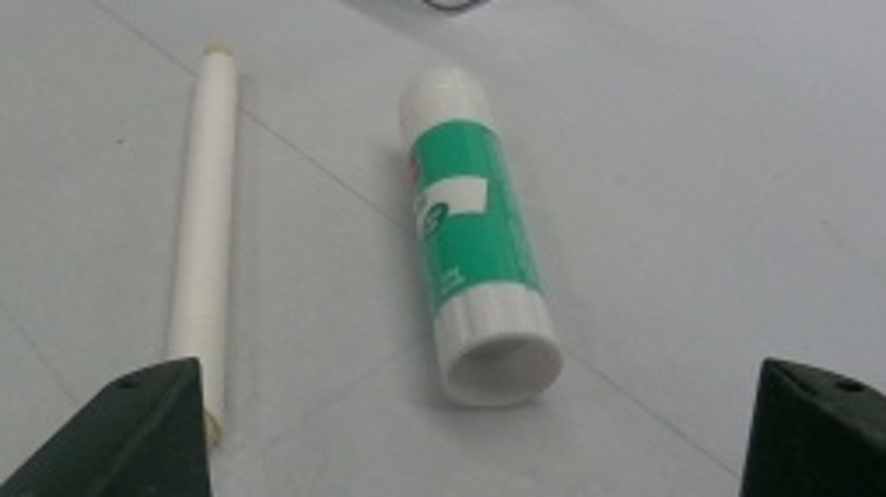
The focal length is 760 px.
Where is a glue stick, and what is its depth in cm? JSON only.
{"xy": [474, 243], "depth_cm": 16.4}
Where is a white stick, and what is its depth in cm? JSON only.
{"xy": [204, 208], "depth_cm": 19.3}
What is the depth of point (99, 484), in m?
0.07
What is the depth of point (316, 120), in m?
0.23
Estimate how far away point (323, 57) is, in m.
0.26
